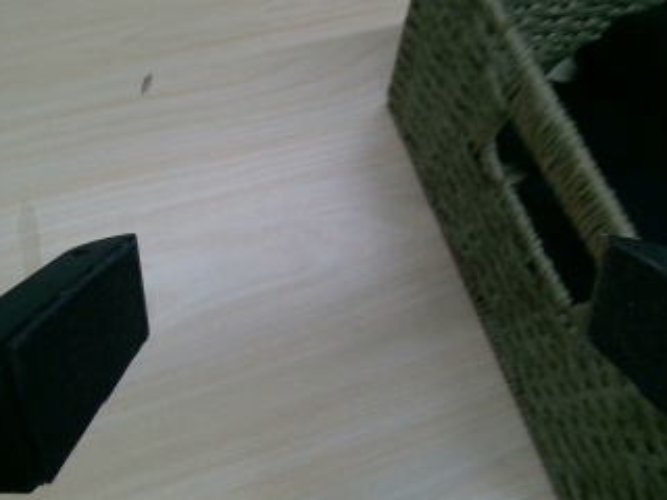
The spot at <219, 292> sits 25 centimetres from the camera.
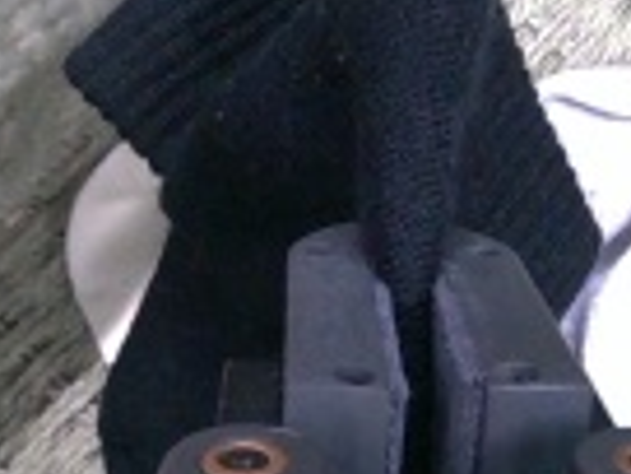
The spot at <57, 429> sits 24 centimetres from the camera.
